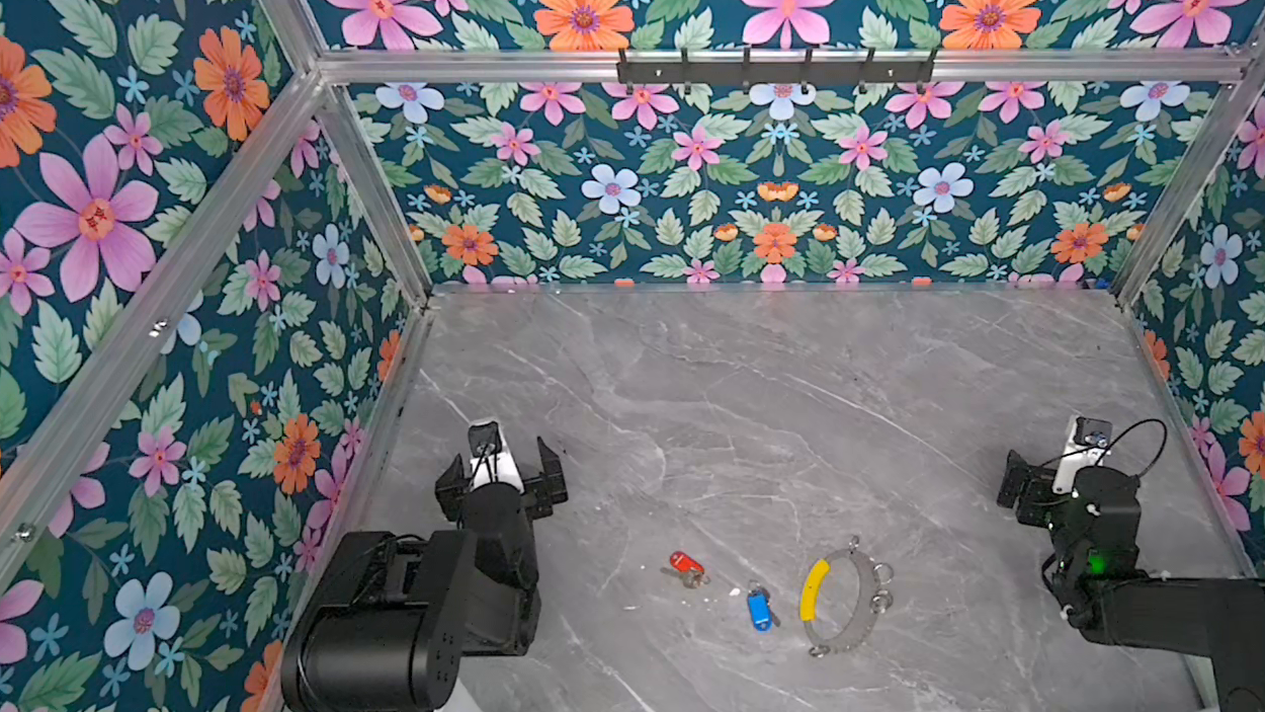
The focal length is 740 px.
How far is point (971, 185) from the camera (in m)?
1.12
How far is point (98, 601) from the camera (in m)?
0.66
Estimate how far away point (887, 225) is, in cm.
117.6
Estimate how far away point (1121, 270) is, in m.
1.24
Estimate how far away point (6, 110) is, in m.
0.58
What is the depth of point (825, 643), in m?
0.87
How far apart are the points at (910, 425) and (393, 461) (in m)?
0.74
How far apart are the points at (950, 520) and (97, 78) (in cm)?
101.7
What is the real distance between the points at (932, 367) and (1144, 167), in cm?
42.2
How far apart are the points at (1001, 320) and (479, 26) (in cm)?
87.0
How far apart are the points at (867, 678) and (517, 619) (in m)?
0.40
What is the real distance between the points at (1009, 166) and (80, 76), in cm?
107.3
